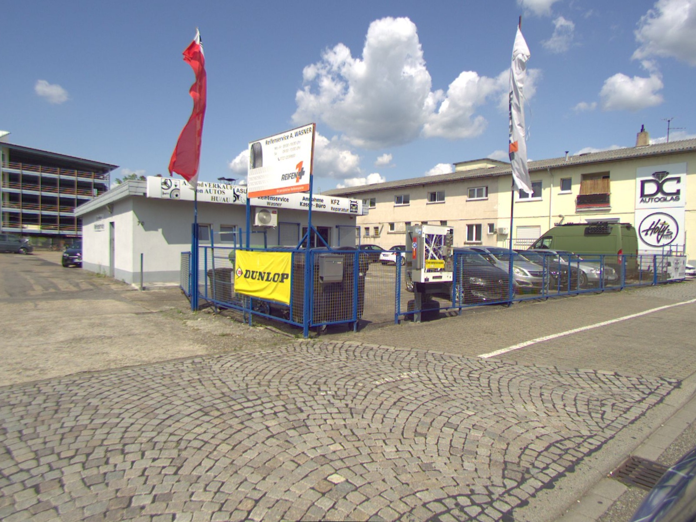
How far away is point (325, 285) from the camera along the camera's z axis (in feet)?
22.7

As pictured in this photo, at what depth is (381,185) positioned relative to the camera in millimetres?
44866

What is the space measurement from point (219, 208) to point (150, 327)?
8.60 m

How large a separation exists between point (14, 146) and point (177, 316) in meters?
71.2

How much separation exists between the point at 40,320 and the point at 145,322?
6.69 feet

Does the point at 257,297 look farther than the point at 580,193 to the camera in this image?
No

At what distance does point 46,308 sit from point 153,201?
17.2 feet

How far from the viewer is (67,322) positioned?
7.75 m

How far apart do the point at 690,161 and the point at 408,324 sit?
2676cm

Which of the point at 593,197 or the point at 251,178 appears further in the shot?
the point at 593,197

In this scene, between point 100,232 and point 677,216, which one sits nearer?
point 100,232

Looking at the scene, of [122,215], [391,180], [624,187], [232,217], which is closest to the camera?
[122,215]

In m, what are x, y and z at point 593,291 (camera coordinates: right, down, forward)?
(8.02, 0.96, 14.35)

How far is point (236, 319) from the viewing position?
867 centimetres

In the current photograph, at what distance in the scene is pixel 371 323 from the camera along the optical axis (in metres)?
8.26

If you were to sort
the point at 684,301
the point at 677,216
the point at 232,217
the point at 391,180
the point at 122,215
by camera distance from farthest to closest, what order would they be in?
1. the point at 391,180
2. the point at 677,216
3. the point at 232,217
4. the point at 122,215
5. the point at 684,301

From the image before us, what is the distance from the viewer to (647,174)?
2721 cm

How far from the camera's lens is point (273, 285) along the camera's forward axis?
23.9 feet

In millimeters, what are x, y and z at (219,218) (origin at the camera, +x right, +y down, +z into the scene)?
(-4623, -1474, 15334)

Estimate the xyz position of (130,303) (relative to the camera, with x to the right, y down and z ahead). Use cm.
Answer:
(-538, 101, 1054)

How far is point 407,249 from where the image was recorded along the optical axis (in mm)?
8031

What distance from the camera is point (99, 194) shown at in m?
15.6

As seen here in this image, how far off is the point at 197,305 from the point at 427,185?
3271cm
